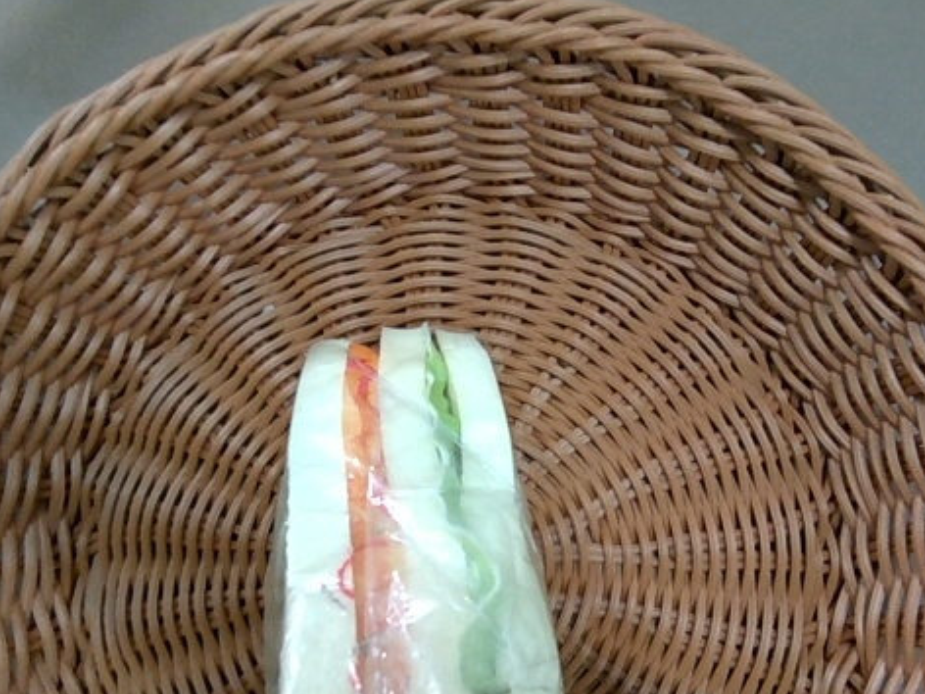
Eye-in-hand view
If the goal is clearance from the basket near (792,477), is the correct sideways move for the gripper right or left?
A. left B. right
A. left
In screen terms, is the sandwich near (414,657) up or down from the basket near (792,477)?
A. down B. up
A. down
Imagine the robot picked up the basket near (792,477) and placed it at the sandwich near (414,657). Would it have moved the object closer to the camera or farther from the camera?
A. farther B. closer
B. closer
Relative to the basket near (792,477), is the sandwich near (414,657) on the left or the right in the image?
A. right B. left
B. left
